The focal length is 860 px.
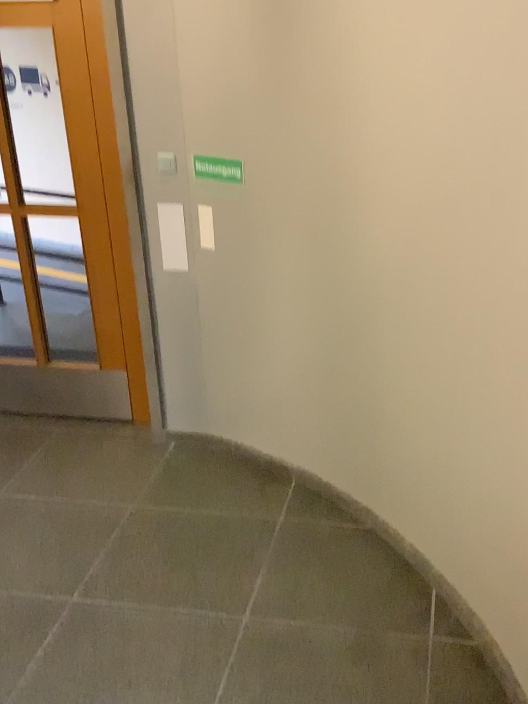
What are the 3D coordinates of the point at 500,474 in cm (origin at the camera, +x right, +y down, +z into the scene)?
(80, 41, 289)

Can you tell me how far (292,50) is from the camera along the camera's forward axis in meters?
3.51

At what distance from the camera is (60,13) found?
13.5ft

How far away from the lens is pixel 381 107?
10.4 feet

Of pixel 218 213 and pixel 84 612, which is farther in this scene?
pixel 218 213

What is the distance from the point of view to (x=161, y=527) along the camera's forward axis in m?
3.98

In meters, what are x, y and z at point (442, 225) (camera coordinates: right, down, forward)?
(0.62, -0.44, 2.99)

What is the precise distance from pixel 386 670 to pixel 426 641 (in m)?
0.22

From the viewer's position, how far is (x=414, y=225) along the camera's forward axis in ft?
10.3

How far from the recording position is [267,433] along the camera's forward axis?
436 centimetres

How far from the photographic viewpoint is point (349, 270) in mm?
3574

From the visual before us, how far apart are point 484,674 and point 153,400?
7.74 ft

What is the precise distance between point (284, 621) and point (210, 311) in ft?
5.33

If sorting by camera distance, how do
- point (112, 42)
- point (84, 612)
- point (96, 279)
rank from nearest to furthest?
point (84, 612) < point (112, 42) < point (96, 279)

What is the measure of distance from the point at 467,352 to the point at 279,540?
4.46 ft

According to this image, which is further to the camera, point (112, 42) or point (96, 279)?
point (96, 279)

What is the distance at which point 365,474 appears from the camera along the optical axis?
386 cm

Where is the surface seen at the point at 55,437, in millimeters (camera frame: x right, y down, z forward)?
(-1147, 475, 4808)

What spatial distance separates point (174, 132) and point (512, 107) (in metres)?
1.96

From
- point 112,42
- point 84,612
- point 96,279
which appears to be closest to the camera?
point 84,612

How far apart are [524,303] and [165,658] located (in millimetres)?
1841

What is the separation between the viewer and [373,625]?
3310 millimetres
